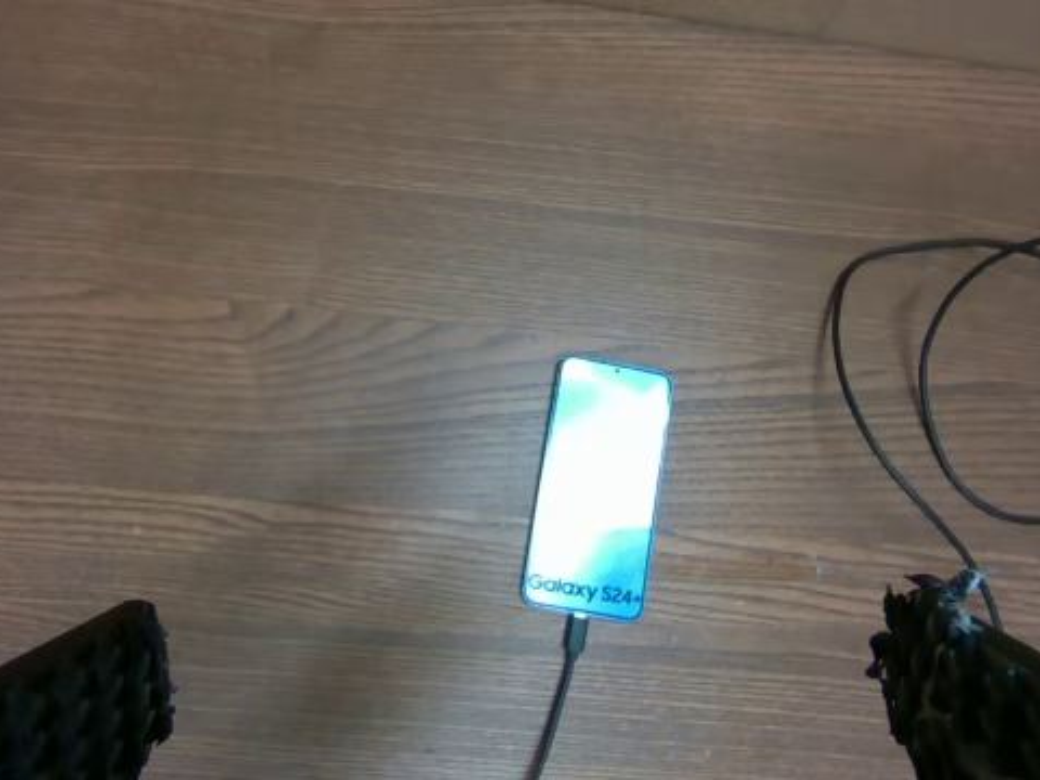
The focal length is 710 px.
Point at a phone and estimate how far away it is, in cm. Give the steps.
Location: (588, 553)
Edge pixels: (580, 611), (618, 365)
Apparent size = √((618 - 580)² + (611 - 365)²) = 249 px
True size ≈ 15.6 cm
Depth = focal length × true size / apparent size = 710 × 15.6 / 249 = 44.5 cm
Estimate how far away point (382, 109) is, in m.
0.48
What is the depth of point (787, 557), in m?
0.46
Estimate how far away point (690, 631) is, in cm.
44.0
